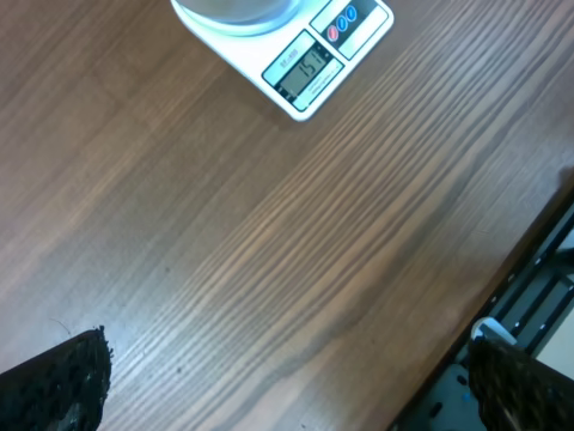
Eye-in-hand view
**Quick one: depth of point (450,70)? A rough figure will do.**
That's 40 centimetres.

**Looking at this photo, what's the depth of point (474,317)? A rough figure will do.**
37 centimetres.

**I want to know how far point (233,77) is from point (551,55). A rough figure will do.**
The distance is about 34 centimetres.

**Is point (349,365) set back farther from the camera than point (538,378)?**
Yes

